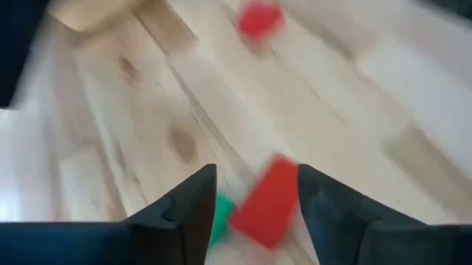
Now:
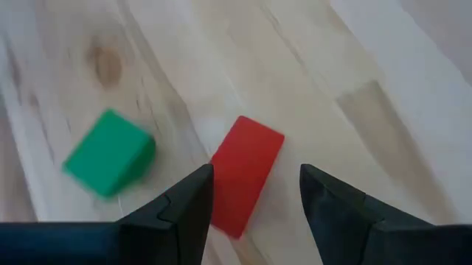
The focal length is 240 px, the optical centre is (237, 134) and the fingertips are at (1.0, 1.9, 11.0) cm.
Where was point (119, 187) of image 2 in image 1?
[212, 245]
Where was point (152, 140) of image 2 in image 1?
[233, 205]
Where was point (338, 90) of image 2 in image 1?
[379, 136]
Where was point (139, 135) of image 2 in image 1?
[225, 203]
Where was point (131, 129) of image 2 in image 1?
[217, 198]
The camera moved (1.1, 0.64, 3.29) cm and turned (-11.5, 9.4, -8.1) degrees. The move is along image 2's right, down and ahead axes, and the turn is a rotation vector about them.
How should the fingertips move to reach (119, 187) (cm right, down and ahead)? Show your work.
Same point in image 1: (212, 245)
Lens distortion: small
With the camera's turn undone = (212, 245) rotated by (11.5, -9.4, 8.1) degrees = (162, 187)
Shift in x = 162 - 119 = 43 px
Pixels from centre = 162 - 237 = -75 px
Depth = (focal length * move right - pixels from centre * move ahead) / shift = (240 * 1.1 - (-75) * 3.29) / 43 = (264 - (-246.75)) / 43 = 510.75 / 43 = 11.9 cm
Right of the camera = (x - centre x) * depth / focal length = (119 - 237) * 11.9 / 240 = -5.9 cm
Down from the camera = (y - centre y) * depth / focal length = (187 - 134) * 11.9 / 240 = 2.6 cm
Offset = (right, down, depth) - fingertips = (-5.9, 2.6, 11.9) - (1.0, 1.9, 11.0) = (-6.9, 0.7, 0.9) cm
Would closing now pinch that exact spot? no
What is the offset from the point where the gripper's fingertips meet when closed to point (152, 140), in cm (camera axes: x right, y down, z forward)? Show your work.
Same point in image 1: (233, 205)
Lens distortion: small
With the camera's turn undone = (233, 205) rotated by (11.5, -9.4, 8.1) degrees = (188, 152)
Shift in x = 188 - 152 = 36 px
Pixels from centre = 188 - 237 = -49 px
Depth = (focal length * move right - pixels from centre * move ahead) / shift = (240 * 1.1 - (-49) * 3.29) / 36 = (264 - (-161.21)) / 36 = 425.21 / 36 = 11.8 cm
Right of the camera = (x - centre x) * depth / focal length = (152 - 237) * 11.8 / 240 = -4.2 cm
Down from the camera = (y - centre y) * depth / focal length = (140 - 134) * 11.8 / 240 = 0.3 cm
Offset = (right, down, depth) - fingertips = (-4.2, 0.3, 11.8) - (1.0, 1.9, 11.0) = (-5.2, -1.6, 0.8) cm
Would closing now pinch that exact spot? no
